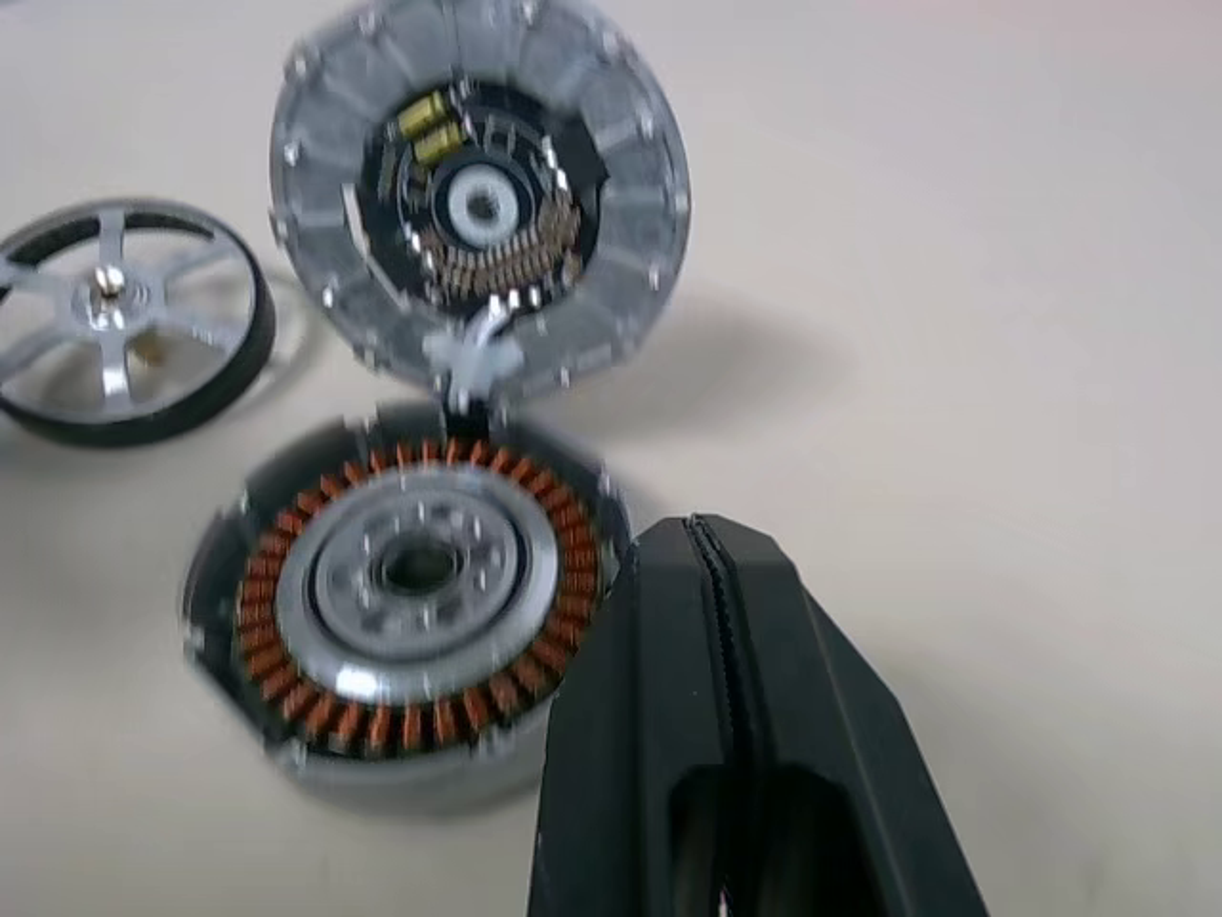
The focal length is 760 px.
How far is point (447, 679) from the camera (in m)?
0.143
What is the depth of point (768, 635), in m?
0.069
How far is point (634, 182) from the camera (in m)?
0.162
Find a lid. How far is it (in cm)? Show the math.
Location: (482, 205)
Edges: (273, 205), (688, 205)
Size in the image = 688 - 273 = 415 px
Real size ≈ 9.0 cm
Distance = focal length * real size / size in the image = 760 * 9.0 / 415 = 16.5 cm
